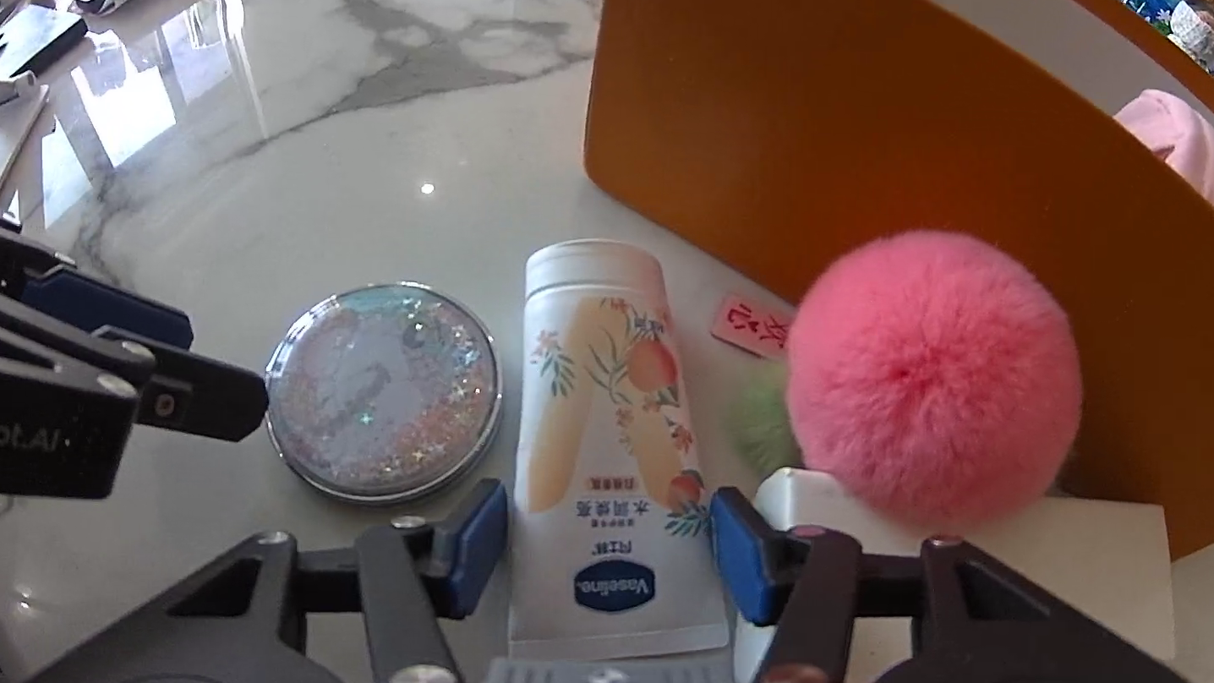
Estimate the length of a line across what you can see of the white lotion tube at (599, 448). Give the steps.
True span ≈ 4.2 cm
Edge pixels: (515, 456), (696, 441)
Span in pixels = √((696 − 515)² + (456 − 441)²) = 182 px
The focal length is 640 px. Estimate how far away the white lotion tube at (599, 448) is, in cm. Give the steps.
Depth = focal length × true span ÷ span in pixels = 640 × 4.2 ÷ 182 = 14.8 cm
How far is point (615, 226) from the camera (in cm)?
22.7
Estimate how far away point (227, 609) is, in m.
0.068
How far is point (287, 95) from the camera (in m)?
0.255
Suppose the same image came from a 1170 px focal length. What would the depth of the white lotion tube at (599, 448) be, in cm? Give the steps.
Depth = focal length × true span ÷ span in pixels = 1170 × 4.2 ÷ 182 = 27.0 cm
